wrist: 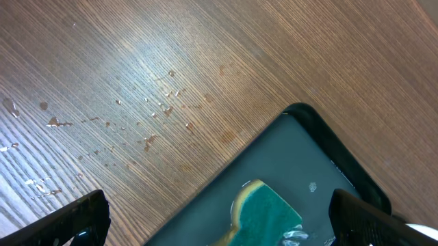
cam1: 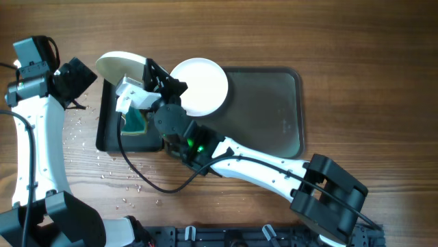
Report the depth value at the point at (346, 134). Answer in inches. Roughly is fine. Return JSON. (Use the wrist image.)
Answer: {"value_in": 12}
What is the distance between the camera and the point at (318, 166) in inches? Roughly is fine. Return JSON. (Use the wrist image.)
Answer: {"value_in": 11}
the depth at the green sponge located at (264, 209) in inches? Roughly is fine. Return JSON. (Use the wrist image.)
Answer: {"value_in": 10}
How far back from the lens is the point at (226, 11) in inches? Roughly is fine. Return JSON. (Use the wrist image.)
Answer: {"value_in": 11}
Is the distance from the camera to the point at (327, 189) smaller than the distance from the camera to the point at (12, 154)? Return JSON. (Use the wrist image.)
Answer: {"value": false}
